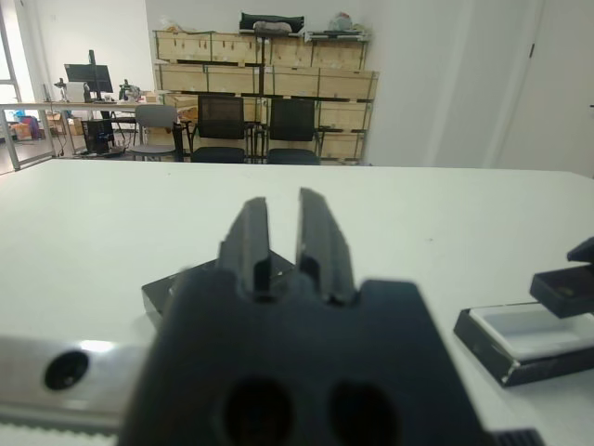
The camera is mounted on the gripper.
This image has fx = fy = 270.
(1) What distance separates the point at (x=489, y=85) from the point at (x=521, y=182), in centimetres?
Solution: 192.7 centimetres
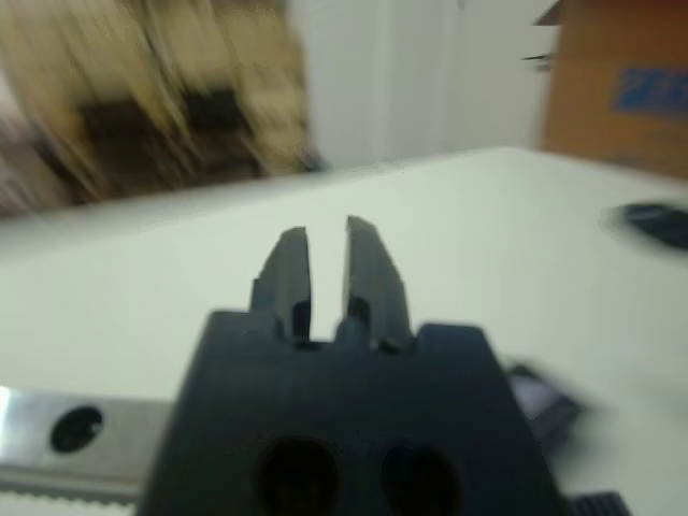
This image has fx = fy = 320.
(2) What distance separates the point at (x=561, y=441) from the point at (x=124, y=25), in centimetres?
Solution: 269.4 centimetres
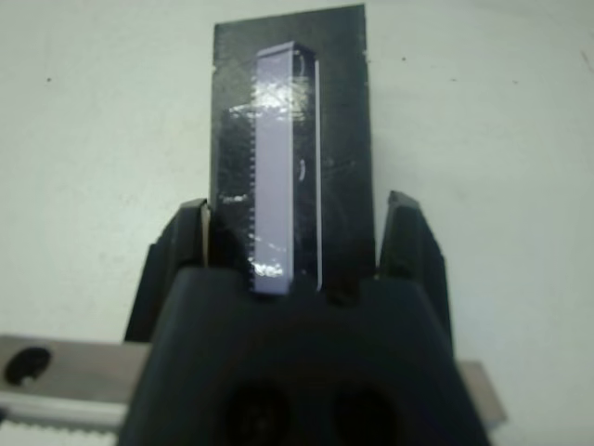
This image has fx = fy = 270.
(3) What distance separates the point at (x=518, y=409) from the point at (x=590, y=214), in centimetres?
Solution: 9.9 centimetres
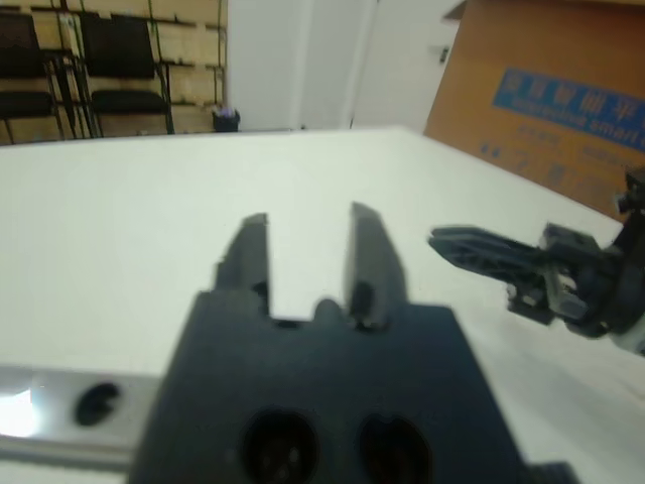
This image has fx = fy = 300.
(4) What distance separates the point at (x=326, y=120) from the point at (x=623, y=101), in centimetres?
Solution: 194.8 centimetres
